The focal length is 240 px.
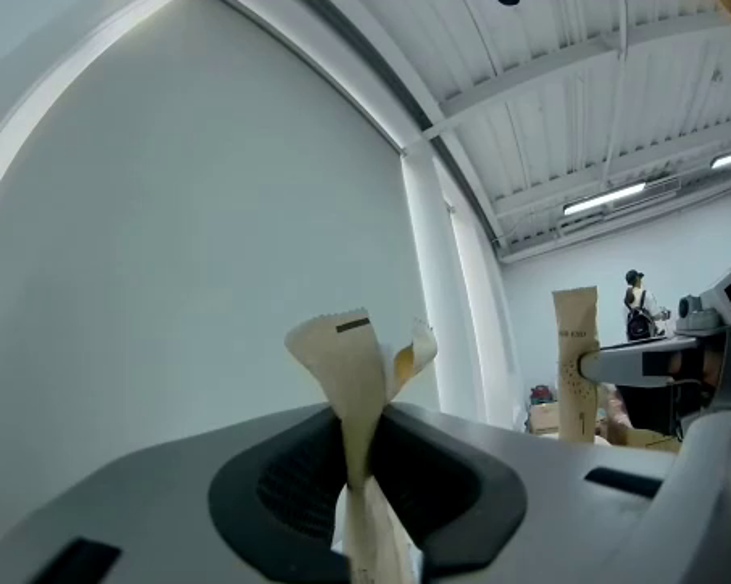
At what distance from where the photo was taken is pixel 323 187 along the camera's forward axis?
876mm

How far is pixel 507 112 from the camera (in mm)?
1757

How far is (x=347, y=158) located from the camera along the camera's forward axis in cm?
108.1

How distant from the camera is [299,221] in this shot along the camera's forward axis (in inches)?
28.87

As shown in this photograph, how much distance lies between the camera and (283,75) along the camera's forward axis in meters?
0.813

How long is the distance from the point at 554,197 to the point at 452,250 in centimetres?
264.8

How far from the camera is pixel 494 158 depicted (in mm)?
2372

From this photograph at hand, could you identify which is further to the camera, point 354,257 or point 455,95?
point 455,95

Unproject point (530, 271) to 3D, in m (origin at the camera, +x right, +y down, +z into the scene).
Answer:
(3.343, -0.396, 4.407)

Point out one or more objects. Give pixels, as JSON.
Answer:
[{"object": "packet", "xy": [355, 368]}]

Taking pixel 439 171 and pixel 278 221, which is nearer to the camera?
pixel 278 221

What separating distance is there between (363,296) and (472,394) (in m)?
0.855

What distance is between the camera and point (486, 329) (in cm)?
226.7

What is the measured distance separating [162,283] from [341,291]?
532mm

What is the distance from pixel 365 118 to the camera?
1399 millimetres

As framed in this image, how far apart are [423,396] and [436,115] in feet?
6.399

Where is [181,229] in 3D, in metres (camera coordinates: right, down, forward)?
(-0.393, -0.131, 0.437)

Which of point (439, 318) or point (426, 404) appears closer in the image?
point (426, 404)
